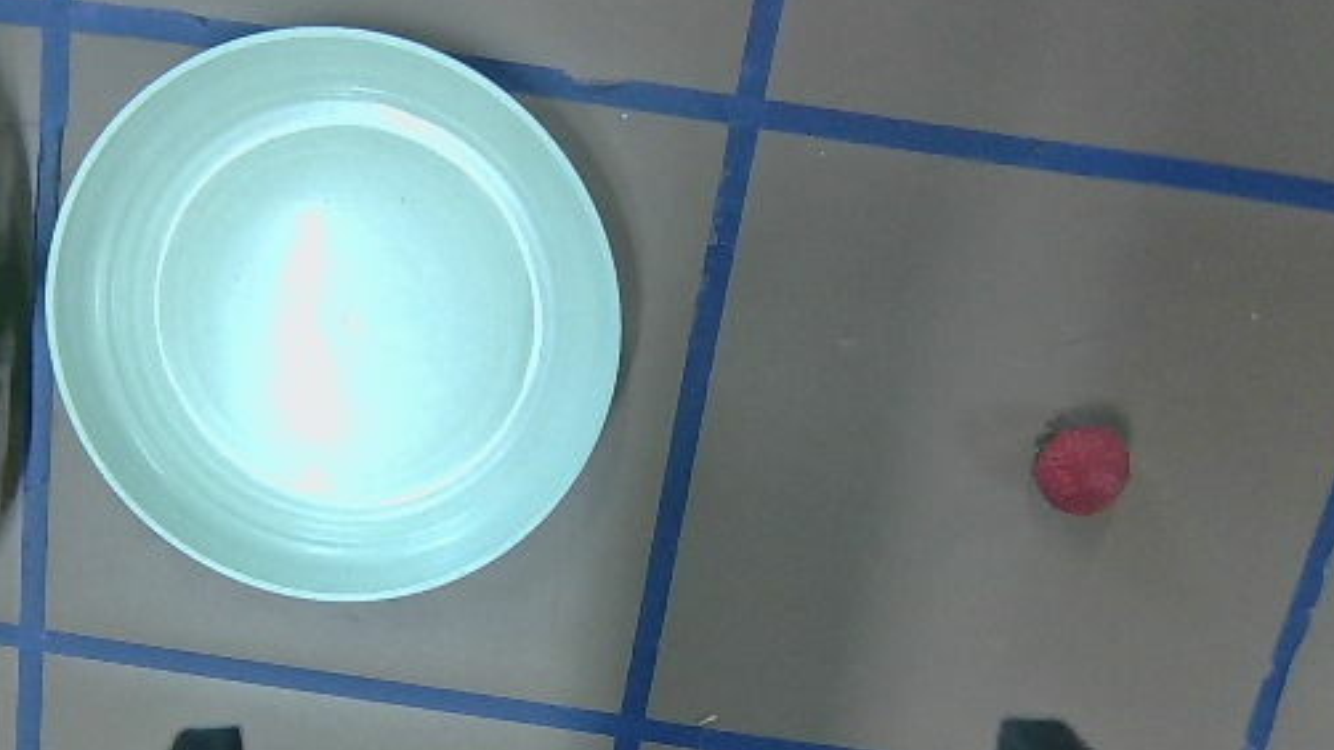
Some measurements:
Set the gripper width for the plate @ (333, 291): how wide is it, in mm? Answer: Around 197mm, I'd say.
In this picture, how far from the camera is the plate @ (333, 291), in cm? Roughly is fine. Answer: Its depth is about 44cm.
